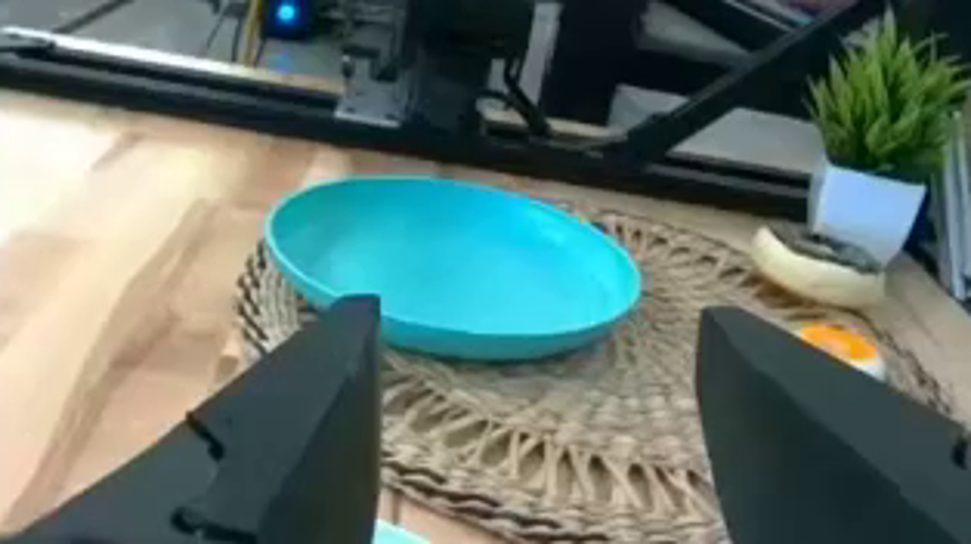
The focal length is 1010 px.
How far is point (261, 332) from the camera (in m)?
0.410
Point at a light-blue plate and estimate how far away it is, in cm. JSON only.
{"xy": [499, 279], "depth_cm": 49.0}
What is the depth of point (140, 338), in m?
0.394
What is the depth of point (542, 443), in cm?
37.3
